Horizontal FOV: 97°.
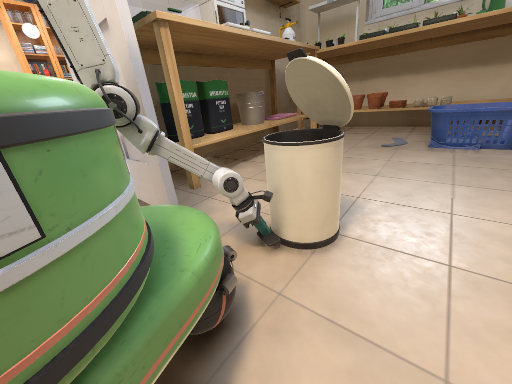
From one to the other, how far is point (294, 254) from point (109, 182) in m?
0.597

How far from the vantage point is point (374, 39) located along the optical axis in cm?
199.9

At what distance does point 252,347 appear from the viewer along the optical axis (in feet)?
1.504

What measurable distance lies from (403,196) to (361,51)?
2.261 meters

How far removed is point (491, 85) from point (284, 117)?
1.897 metres

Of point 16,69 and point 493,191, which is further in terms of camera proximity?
point 16,69

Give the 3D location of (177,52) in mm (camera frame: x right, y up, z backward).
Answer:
(-568, 1009, -1633)

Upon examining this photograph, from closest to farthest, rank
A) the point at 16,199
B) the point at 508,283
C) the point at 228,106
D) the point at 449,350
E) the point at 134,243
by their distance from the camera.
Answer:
the point at 16,199, the point at 134,243, the point at 449,350, the point at 508,283, the point at 228,106

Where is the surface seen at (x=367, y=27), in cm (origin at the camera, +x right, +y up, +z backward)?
(122.2, 180.2, -247.4)

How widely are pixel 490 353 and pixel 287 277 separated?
15.92 inches

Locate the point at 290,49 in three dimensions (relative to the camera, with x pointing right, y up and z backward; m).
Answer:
(0.305, 1.261, -1.998)

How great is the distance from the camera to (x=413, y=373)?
392mm

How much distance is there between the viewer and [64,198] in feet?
0.550

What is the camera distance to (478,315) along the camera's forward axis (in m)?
0.475

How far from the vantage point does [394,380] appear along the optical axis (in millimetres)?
385

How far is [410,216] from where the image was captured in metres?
0.849

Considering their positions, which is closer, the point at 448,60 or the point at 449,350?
the point at 449,350

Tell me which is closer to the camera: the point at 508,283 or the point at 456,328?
the point at 456,328

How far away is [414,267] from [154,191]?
3.431ft

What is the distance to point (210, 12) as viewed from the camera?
1433mm

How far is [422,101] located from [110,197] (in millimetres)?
2555

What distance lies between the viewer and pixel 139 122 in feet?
1.848

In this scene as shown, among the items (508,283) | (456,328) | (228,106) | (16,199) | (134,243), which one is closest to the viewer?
(16,199)
